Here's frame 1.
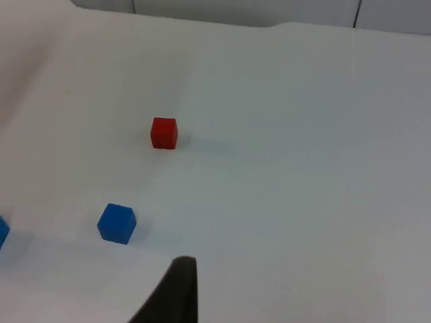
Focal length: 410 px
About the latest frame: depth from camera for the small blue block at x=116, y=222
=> 428 millimeters.
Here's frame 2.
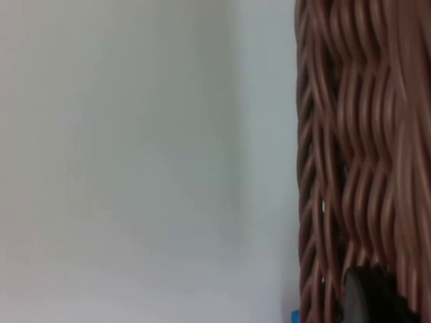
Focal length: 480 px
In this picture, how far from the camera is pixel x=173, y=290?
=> 347 millimeters.
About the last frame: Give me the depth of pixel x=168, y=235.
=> 344 millimeters.
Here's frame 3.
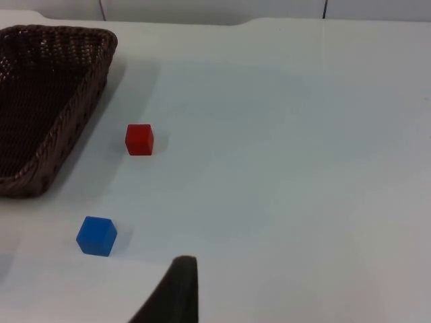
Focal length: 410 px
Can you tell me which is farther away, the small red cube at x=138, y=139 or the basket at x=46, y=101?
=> The basket.
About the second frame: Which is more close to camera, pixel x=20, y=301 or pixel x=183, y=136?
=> Pixel x=20, y=301.
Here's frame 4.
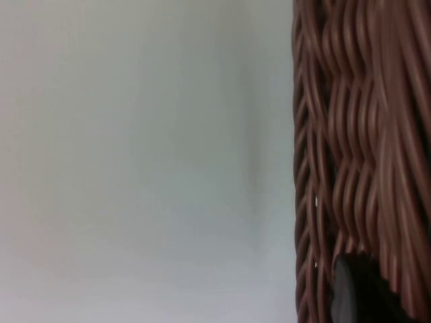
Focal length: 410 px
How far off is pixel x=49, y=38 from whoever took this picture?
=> 291 millimeters.
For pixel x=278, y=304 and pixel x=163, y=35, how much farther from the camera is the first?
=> 57 millimeters.
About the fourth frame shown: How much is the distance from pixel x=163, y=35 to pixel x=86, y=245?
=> 173 millimeters.
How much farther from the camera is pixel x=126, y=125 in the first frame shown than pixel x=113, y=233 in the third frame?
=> 117 millimeters.
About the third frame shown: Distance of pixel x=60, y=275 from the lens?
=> 430 millimeters.
